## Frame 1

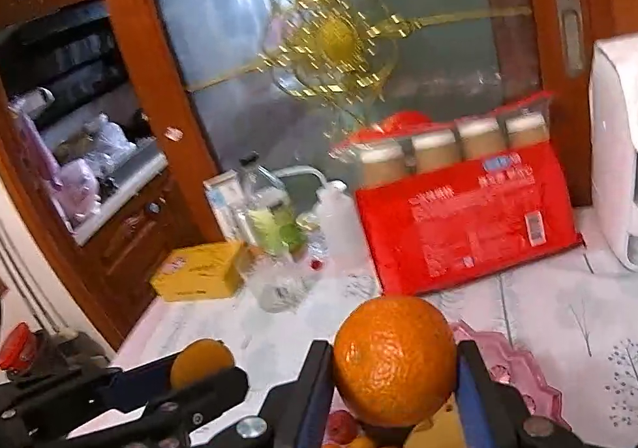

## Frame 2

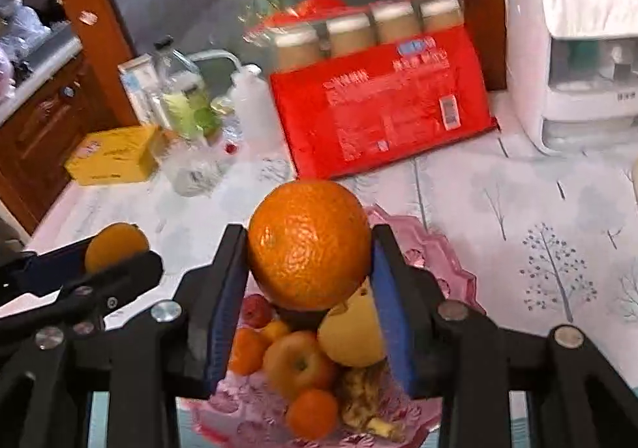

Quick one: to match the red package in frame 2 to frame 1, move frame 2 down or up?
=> down
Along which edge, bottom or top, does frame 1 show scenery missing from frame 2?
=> top
